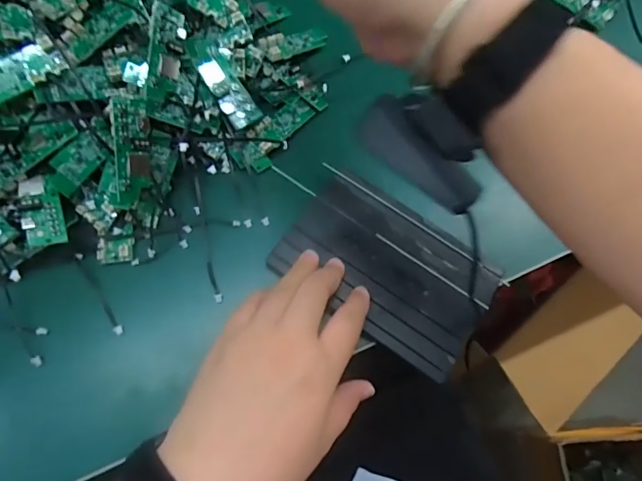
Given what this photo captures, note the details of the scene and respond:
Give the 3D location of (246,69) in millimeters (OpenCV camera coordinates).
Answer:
(-62, -142, 367)

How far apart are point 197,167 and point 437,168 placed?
19.1cm

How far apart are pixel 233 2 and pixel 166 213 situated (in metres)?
0.179

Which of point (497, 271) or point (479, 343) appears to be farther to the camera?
point (479, 343)

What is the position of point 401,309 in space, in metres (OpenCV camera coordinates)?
(0.057, 0.050, 0.317)

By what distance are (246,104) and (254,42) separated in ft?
0.226

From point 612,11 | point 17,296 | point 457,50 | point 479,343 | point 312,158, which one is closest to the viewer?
point 457,50

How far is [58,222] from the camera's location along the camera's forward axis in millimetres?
293

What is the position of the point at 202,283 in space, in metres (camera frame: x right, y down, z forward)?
(-0.086, 0.031, 0.320)

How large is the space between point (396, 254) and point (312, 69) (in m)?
0.182

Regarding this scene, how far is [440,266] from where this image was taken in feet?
1.077

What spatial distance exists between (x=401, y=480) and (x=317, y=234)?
0.226 meters

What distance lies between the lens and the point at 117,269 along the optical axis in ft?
1.035

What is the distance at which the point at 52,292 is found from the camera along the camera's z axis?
30.3 centimetres

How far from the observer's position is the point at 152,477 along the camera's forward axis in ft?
0.708

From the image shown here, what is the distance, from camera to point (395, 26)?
0.204 meters

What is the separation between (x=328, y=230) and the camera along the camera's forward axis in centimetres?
33.2

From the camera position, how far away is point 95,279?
1.023 ft

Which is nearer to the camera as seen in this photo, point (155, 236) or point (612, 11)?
point (155, 236)

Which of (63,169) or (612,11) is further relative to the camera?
(612,11)

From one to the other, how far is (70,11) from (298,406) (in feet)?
0.987

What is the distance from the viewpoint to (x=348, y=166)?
1.154 feet

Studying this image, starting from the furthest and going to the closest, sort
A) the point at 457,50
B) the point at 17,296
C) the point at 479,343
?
the point at 479,343 → the point at 17,296 → the point at 457,50
